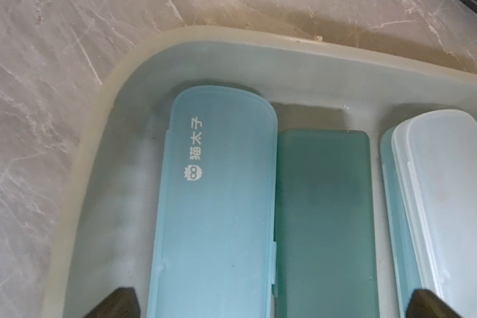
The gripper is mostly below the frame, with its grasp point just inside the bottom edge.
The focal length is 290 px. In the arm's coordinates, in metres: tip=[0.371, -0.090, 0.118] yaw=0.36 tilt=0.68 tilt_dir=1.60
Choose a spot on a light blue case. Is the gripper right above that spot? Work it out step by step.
Light blue case: at (212, 261)
Where the gripper would land: (231, 254)
Error right in the image ~ -0.011 m
Error up in the image ~ -0.003 m
Image right, in the arm's axes = (cos(yaw), sin(yaw)) = (cos(0.36), sin(0.36)) = (0.936, 0.352)
Image up, in the arm's axes = (-sin(yaw), cos(yaw)) = (-0.352, 0.936)
Move = error right * image right + error up * image up = -0.011 * (0.936, 0.352) + (-0.003) * (-0.352, 0.936) = (-0.009, -0.007) m
Target = tip + move = (0.371, -0.090) + (-0.009, -0.007) = (0.362, -0.097) m
Length of the move = sqrt((-0.009)**2 + (-0.007)**2) = 0.011 m
Lined up (within 0.02 m)? 0.011 < 0.02, so yes
